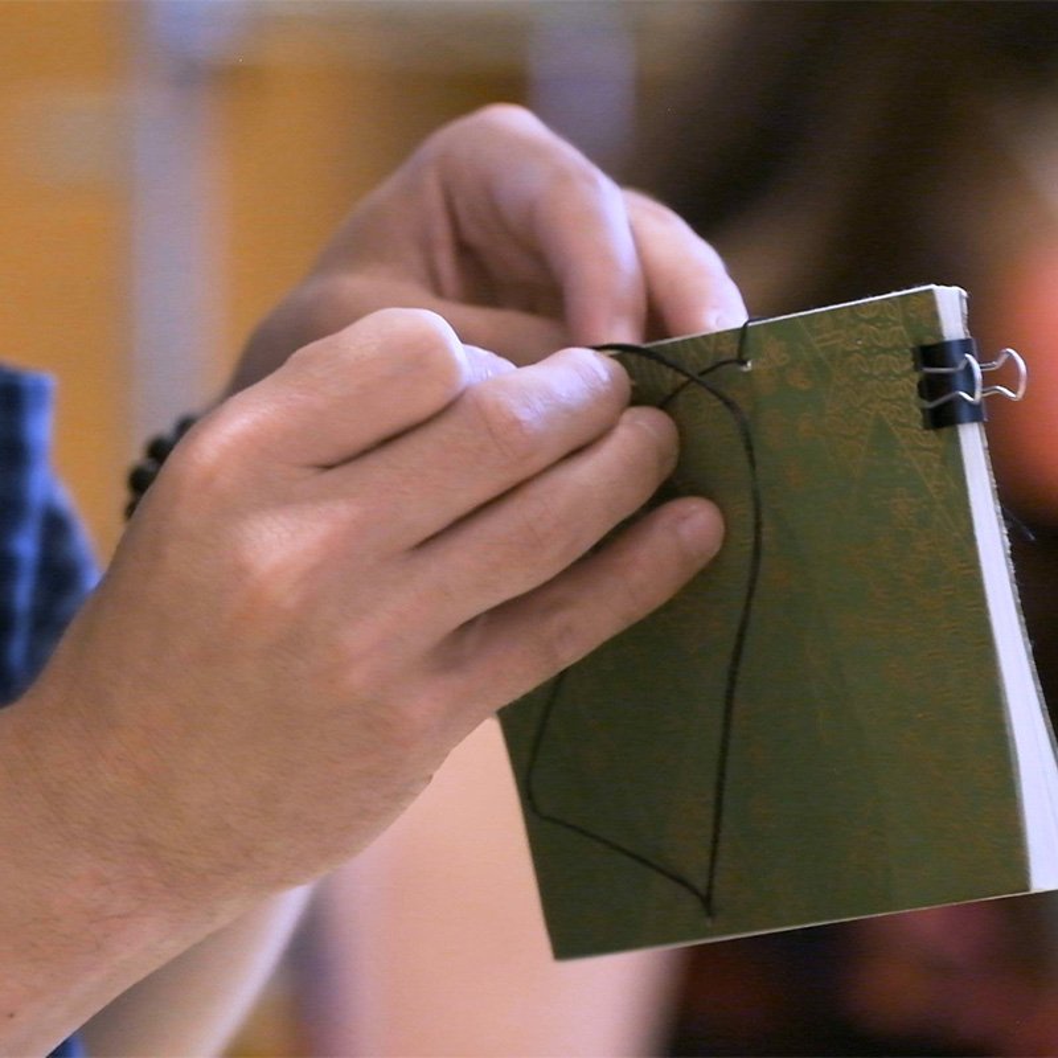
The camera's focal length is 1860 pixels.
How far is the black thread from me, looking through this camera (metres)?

0.392

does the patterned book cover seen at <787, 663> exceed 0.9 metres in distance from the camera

no

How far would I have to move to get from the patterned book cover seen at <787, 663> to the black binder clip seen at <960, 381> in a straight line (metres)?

0.071

